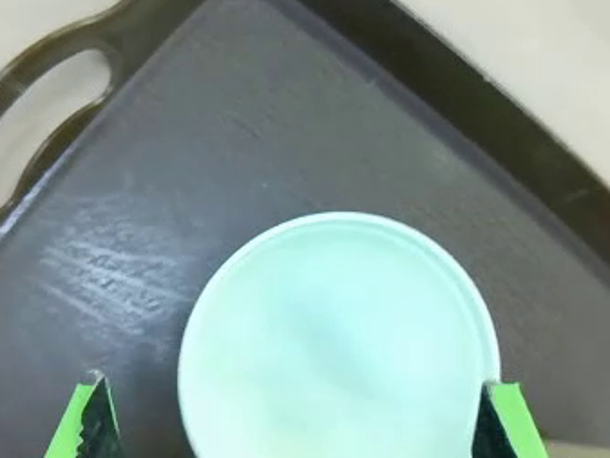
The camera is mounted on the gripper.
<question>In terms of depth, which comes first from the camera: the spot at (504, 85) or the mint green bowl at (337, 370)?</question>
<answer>The mint green bowl at (337, 370)</answer>
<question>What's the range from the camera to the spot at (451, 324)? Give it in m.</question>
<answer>0.227 m</answer>
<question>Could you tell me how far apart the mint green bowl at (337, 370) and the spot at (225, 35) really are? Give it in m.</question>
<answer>0.155 m</answer>
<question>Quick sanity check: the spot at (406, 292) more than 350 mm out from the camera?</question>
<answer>No</answer>
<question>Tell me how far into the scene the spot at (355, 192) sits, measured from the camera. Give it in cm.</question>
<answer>28.5 cm</answer>
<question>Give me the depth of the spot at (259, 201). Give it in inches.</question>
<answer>10.9 in</answer>
